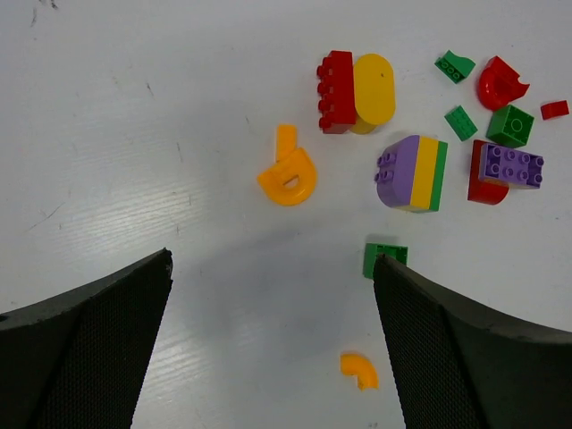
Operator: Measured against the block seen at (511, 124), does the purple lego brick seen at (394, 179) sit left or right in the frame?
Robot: left
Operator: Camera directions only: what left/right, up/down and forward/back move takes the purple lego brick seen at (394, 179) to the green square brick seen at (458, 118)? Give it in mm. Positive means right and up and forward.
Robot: [78, 66, 43]
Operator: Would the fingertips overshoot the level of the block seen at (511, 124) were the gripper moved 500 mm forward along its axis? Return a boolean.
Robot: true
